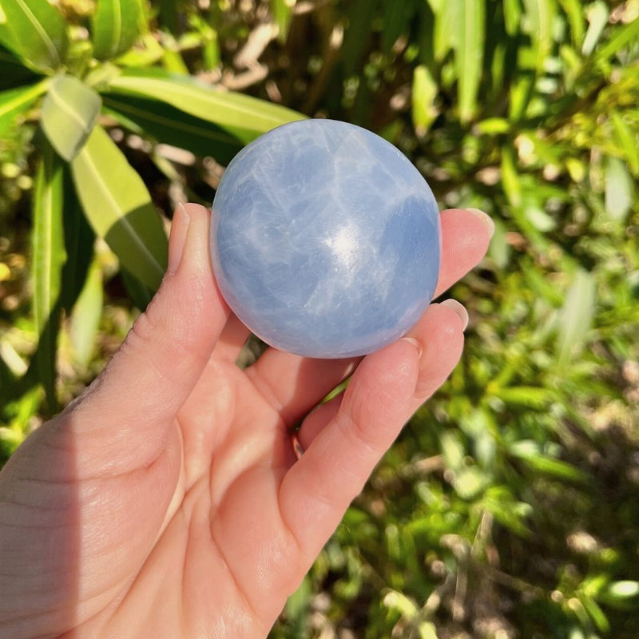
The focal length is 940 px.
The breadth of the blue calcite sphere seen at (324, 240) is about 0.054 m.
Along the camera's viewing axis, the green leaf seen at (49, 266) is 0.280 m out.
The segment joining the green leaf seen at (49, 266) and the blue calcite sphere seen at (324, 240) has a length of 0.105 m.
